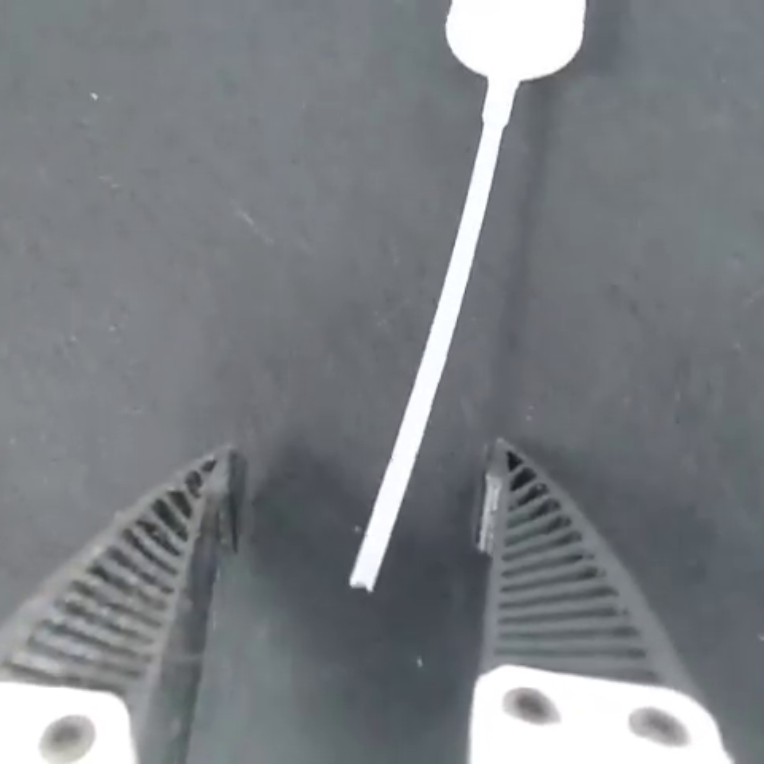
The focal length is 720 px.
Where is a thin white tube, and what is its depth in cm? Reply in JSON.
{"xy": [497, 110], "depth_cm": 13.5}
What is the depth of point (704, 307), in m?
0.131
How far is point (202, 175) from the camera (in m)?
0.139
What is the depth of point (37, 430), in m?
0.131
